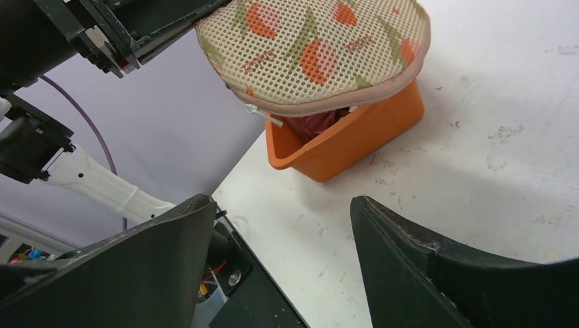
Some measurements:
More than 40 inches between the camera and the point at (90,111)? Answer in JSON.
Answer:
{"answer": false}
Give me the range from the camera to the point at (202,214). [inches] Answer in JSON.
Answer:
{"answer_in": 5.1}
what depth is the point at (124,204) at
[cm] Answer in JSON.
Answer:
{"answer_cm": 46.1}
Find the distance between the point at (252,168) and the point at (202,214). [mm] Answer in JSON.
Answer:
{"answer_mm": 633}
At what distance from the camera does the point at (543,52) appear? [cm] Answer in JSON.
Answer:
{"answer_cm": 40.2}
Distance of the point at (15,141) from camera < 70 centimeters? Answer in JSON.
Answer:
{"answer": true}
